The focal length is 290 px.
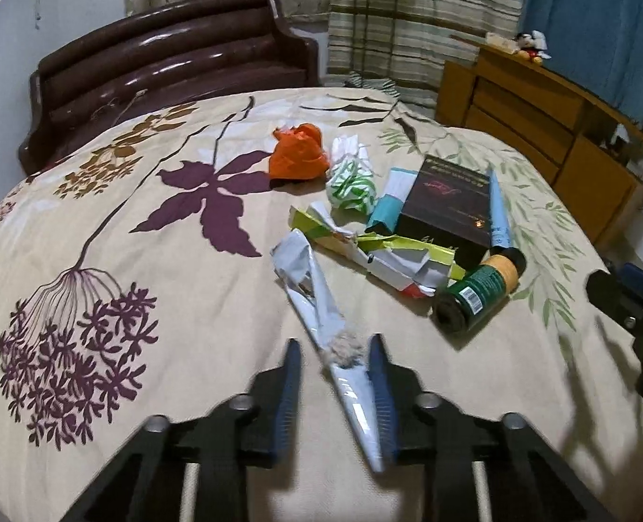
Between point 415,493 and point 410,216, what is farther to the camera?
point 410,216

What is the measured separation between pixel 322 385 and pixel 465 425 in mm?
66

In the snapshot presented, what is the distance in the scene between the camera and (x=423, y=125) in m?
0.307

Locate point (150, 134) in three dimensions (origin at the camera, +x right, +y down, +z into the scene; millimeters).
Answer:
(-236, -175, 319)

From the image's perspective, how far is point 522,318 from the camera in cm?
13.3

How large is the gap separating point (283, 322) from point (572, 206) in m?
1.380

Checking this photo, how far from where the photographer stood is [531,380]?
0.109m

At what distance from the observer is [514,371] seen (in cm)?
11.4

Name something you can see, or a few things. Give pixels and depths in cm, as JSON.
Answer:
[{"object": "yellow-green wrapper", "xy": [400, 251], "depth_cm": 13.5}, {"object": "green-white packet", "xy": [351, 185], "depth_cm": 17.0}, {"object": "black box", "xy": [447, 204], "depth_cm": 16.2}, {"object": "orange bag", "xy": [299, 156], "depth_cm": 18.4}, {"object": "long silver wrapper", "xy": [315, 297], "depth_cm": 12.9}, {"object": "green bottle", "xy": [476, 289], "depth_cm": 12.1}]

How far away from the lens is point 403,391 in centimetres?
8.1

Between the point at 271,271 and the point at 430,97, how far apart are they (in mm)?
2311

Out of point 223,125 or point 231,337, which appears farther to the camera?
point 223,125

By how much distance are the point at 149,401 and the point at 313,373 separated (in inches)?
3.08

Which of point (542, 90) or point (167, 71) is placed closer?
point (542, 90)

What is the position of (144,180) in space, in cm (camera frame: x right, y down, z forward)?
(-16.1, -7.5, 22.0)

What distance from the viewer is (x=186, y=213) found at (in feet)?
0.609

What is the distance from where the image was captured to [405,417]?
7.0cm

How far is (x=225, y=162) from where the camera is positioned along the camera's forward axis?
0.228m
